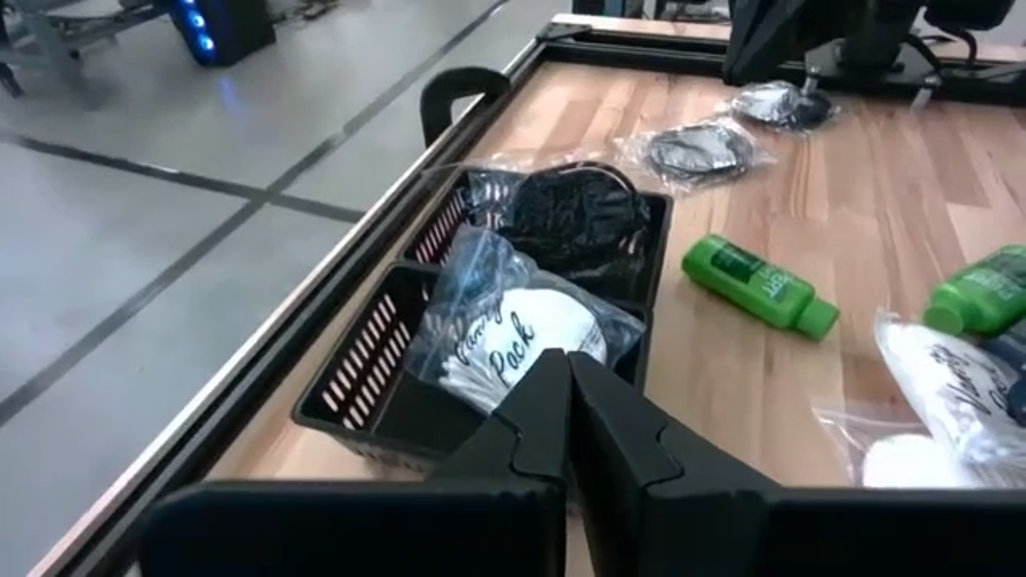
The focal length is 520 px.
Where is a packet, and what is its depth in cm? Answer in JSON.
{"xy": [521, 327], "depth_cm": 27.8}
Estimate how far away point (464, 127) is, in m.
0.533
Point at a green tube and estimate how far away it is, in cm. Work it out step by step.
Position in the image: (757, 286)
Edge pixels: (691, 248), (830, 327)
Apparent size = sqrt((830 - 691)^2 + (327 - 248)^2) = 160 px
True size ≈ 10.0 cm
Distance from the camera = focal length * true size / apparent size = 520 * 10.0 / 160 = 32.5 cm
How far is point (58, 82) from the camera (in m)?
3.239
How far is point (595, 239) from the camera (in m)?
0.364
